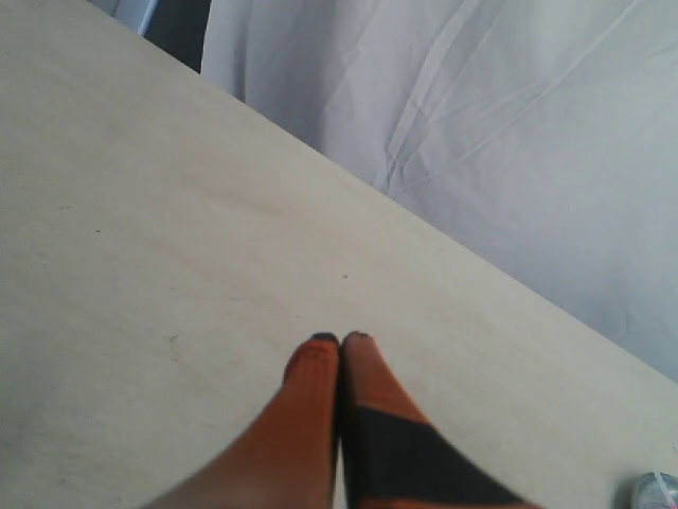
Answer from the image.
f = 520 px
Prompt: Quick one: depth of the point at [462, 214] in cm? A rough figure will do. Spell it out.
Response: Eighty-eight centimetres

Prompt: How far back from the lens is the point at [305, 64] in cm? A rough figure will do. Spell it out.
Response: Eighty centimetres

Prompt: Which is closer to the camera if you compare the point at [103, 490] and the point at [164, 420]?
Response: The point at [103, 490]

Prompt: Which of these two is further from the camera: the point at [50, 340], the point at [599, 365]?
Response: The point at [599, 365]

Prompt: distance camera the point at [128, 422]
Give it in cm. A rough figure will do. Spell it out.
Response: Twenty-eight centimetres

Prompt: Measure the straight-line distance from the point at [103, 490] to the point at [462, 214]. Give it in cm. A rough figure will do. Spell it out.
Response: Seventy-two centimetres

